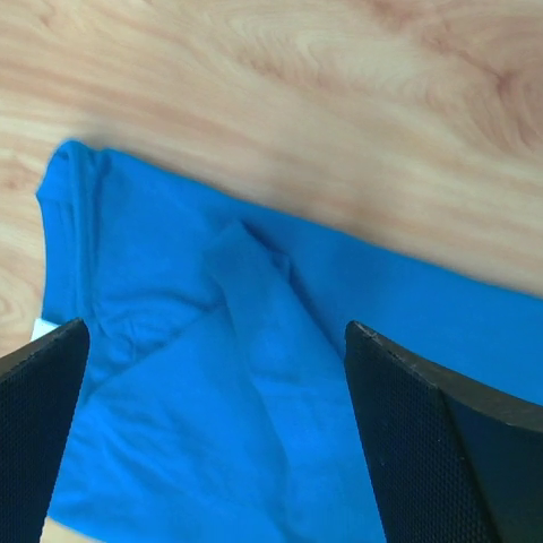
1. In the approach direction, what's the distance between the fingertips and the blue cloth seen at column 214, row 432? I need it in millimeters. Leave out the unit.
6
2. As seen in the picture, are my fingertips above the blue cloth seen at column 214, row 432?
yes
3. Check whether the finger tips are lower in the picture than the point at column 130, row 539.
no
